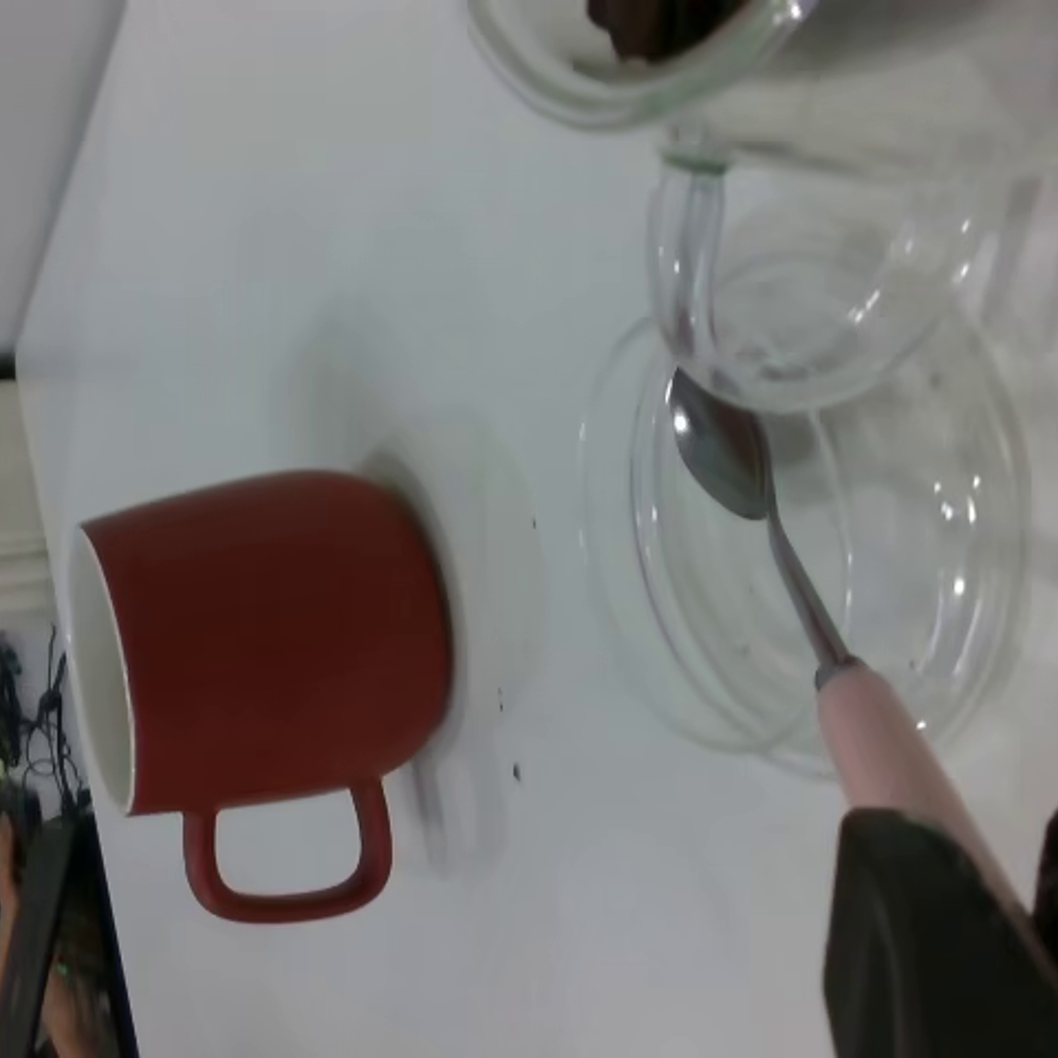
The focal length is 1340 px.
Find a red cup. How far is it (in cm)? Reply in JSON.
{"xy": [263, 651], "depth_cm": 33.0}
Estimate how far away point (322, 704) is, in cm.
33.9
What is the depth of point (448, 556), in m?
0.35
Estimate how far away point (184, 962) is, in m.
0.73
